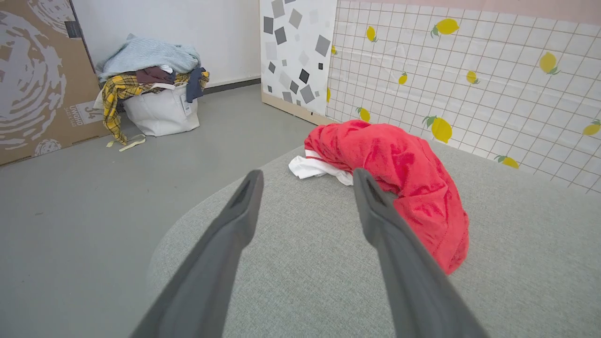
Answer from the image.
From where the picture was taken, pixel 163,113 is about 115.3 cm away.
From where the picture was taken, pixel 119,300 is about 55.3 cm away.
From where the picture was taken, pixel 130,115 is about 116.0 cm away.
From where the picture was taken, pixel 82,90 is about 104.3 cm away.
